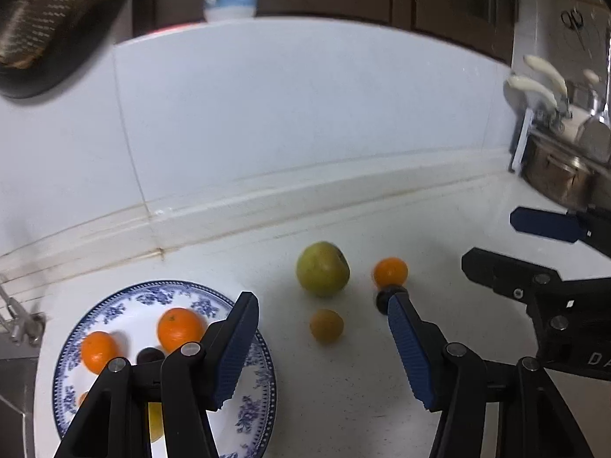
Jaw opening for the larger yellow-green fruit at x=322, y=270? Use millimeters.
45

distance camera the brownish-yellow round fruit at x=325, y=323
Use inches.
7.8

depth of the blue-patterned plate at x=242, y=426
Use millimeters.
139

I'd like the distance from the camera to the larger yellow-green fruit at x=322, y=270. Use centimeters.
22.4

